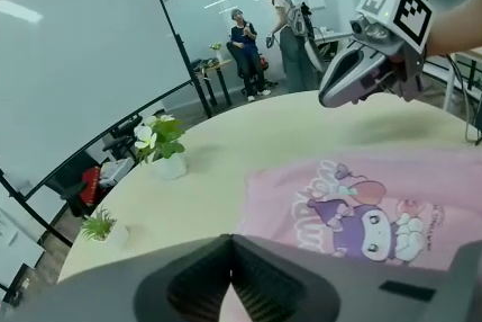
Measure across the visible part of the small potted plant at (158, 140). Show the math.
True size ≈ 13.9 cm
Endpoints: (156, 116), (163, 178)
Apparent size = √((163 - 156)² + (178 - 116)²) = 62 px
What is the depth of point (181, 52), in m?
1.00
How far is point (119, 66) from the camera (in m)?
0.74
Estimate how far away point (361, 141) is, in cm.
26.7
